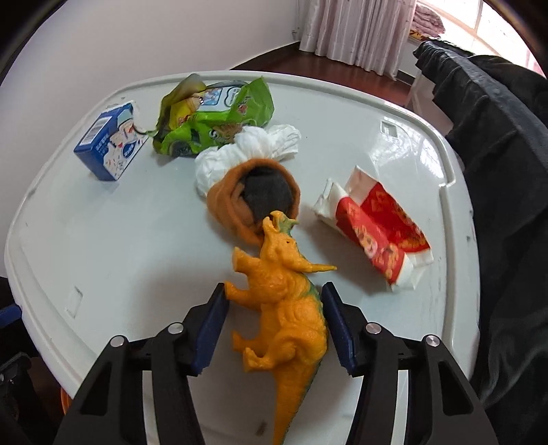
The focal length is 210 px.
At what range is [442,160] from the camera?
0.603ft

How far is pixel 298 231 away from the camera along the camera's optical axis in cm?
14.0

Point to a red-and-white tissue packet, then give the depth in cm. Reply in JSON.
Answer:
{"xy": [373, 225], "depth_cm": 10.3}

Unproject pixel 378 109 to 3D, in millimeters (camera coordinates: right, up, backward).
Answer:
(136, 168, -216)

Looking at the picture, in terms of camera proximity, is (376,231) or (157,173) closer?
(376,231)

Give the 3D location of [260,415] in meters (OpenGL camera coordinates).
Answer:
(-0.009, -0.101, -0.087)

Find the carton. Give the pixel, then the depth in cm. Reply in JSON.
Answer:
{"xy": [109, 144], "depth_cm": 14.4}

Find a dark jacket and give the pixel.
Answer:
(506,170)

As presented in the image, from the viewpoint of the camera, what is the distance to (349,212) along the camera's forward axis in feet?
0.34

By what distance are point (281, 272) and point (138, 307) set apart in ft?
0.33

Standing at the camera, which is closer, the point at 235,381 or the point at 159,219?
the point at 235,381

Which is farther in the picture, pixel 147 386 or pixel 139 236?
pixel 139 236

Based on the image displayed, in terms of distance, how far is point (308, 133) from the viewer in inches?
7.31

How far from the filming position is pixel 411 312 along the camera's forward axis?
0.12 meters

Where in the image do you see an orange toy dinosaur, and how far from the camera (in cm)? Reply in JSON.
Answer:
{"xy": [287, 308], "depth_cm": 8.7}

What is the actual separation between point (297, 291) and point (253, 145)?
101 millimetres

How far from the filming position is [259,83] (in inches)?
4.98

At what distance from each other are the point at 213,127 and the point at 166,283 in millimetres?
124

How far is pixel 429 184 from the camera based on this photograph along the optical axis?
0.17m

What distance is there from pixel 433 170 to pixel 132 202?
30.2 cm

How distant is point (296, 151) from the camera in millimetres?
161
